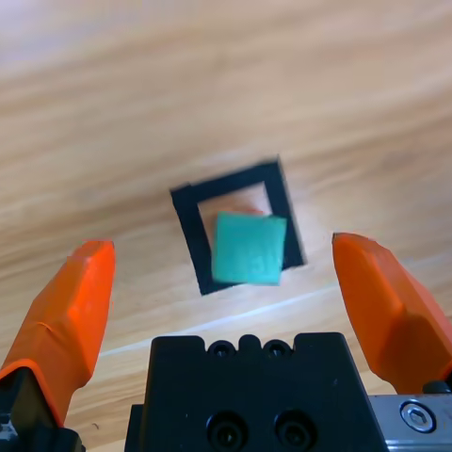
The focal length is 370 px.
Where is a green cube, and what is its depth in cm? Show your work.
Location: (250, 240)
Edge pixels: (214, 246), (283, 252)
Apparent size = sqrt((283 - 214)^2 + (252 - 246)^2) = 69 px
Real size: about 4.9 cm
Distance from the camera = focal length * real size / apparent size = 370 * 4.9 / 69 = 26.3 cm
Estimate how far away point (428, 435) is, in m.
0.065
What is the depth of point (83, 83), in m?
0.330
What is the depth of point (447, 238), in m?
0.347
